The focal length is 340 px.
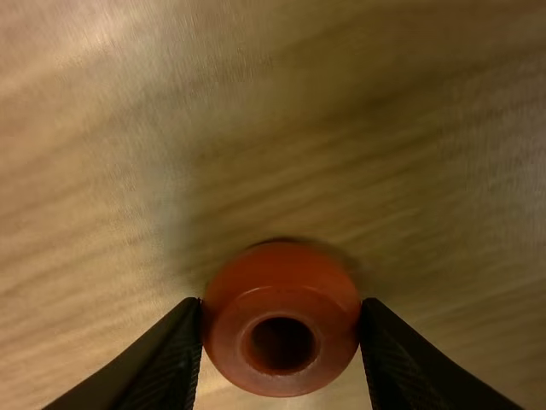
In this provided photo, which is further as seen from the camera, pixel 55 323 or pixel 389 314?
pixel 55 323

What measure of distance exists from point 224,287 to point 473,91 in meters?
0.076

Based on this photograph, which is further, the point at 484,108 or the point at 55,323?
the point at 55,323

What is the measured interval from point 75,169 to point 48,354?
2.59 inches

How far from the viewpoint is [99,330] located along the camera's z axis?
0.339ft

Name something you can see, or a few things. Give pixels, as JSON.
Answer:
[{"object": "red-orange ring", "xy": [281, 295]}]

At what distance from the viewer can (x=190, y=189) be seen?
87 millimetres

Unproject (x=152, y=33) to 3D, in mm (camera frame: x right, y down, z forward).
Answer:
(-27, -37, 73)

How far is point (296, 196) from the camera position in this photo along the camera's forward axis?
8.8 centimetres

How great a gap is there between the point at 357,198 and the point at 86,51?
0.073 metres

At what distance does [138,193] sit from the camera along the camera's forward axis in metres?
0.087

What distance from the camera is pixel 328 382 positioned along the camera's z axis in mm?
88

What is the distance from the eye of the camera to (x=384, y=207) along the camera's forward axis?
0.295 feet

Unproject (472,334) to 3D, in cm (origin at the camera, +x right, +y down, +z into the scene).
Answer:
(6.4, 4.2, 10.7)

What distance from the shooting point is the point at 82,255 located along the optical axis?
0.093 meters

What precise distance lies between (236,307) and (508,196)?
0.077m

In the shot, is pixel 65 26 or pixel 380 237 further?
pixel 380 237

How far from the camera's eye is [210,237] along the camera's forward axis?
9.2 cm
